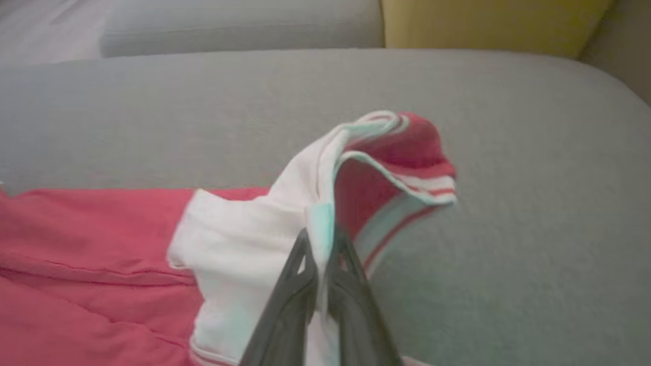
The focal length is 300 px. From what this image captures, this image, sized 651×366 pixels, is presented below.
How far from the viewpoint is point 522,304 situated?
191 mm

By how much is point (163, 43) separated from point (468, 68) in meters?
0.534

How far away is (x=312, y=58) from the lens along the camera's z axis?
412 millimetres

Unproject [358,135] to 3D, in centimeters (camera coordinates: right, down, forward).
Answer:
(1.2, -1.8, 11.6)

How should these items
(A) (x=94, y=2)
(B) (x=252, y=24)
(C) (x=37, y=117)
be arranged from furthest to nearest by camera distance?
(A) (x=94, y=2) > (B) (x=252, y=24) > (C) (x=37, y=117)

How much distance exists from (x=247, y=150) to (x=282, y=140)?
0.035 metres

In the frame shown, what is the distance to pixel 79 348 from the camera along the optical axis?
0.169 m

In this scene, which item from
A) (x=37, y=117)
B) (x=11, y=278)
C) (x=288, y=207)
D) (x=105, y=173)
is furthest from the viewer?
(x=37, y=117)

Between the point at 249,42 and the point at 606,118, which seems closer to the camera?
the point at 606,118

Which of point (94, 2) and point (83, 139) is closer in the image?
point (83, 139)

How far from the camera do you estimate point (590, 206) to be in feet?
0.796

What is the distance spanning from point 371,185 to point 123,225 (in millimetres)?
205

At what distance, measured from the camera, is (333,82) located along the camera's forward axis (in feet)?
1.189

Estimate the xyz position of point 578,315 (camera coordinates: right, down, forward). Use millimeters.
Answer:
(168, 87, 186)

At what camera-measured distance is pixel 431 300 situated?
194 millimetres

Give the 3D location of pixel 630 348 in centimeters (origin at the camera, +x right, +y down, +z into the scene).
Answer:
(19.3, 10.4, 17.2)

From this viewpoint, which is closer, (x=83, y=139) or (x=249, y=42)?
(x=83, y=139)

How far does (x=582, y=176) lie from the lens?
264 mm

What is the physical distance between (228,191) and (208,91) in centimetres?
17.4

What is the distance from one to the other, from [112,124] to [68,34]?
1656mm

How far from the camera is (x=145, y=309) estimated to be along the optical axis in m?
0.183

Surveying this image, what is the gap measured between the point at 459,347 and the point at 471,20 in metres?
0.450

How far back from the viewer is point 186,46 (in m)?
0.571
